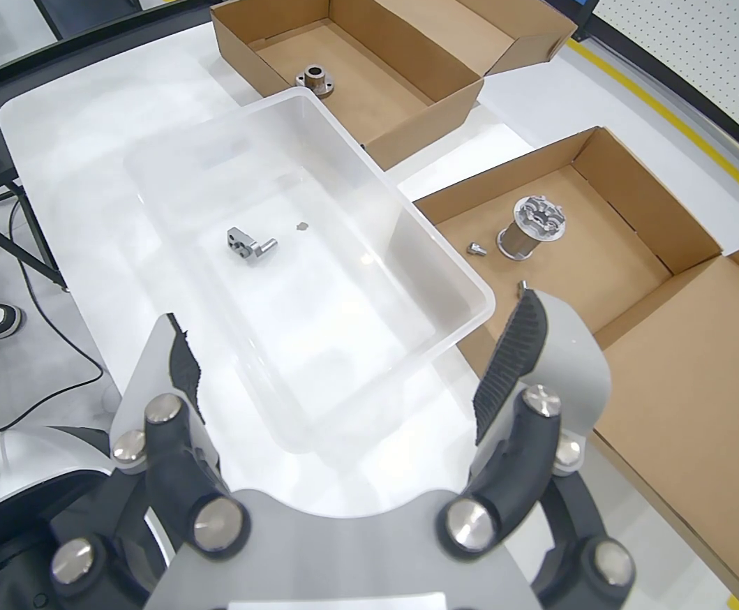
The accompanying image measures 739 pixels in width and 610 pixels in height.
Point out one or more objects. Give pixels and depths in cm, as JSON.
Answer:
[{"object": "flanged metal hub", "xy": [315, 79], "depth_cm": 44.2}]

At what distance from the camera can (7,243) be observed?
70.2 centimetres

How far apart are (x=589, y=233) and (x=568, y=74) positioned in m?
1.79

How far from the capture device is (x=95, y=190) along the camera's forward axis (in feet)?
1.21

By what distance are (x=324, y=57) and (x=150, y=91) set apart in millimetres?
259

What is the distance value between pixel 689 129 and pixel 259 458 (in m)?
2.39

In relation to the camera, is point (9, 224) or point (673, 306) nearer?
point (673, 306)

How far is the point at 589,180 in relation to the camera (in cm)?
45.8

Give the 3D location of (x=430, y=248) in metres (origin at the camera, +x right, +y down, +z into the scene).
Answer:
(0.053, -0.046, 0.299)

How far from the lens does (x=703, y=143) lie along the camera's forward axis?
1.54 meters

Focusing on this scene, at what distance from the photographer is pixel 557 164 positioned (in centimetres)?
45.0

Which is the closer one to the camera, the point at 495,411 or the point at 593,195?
the point at 495,411

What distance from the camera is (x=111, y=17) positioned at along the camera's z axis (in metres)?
1.36

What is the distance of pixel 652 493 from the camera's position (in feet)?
0.75

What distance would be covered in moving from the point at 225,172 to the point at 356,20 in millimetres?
358

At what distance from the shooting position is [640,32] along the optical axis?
1.26m

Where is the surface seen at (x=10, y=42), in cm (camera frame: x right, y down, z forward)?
(-176.0, -127.4, 131.9)

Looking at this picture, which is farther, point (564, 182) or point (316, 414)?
point (564, 182)
